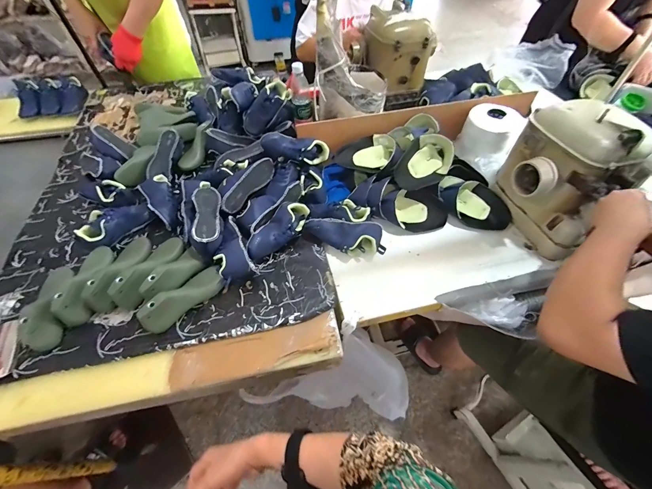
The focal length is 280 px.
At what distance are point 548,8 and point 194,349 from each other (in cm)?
208.7

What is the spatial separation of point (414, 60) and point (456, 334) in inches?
37.51

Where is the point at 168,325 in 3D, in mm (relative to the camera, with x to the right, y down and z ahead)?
(-341, 174, 609)

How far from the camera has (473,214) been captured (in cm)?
82.4

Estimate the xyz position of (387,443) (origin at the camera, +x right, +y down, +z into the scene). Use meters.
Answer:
(0.072, 0.235, 0.333)

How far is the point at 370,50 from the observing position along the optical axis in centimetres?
103.8

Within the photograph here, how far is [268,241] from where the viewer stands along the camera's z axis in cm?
68.3

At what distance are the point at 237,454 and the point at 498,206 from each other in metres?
0.857

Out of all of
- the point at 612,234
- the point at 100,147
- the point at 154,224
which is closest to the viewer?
the point at 612,234

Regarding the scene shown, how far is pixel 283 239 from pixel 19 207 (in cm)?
104.7

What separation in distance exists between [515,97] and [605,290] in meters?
0.787

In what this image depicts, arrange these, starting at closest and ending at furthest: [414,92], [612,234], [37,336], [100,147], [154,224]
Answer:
[612,234]
[37,336]
[154,224]
[100,147]
[414,92]

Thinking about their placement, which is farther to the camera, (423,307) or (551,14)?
(551,14)

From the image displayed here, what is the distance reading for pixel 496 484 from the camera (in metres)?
1.156

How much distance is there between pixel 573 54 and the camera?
1245mm

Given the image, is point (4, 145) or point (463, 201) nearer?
point (463, 201)

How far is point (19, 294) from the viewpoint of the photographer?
672mm

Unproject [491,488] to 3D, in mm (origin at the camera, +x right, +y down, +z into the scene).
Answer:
(684, 1011, 1166)

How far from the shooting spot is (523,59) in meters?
1.367

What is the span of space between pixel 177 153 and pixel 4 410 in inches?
29.15

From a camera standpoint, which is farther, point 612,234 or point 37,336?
point 37,336

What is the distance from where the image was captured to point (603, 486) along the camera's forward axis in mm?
655

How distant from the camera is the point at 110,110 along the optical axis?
3.814ft
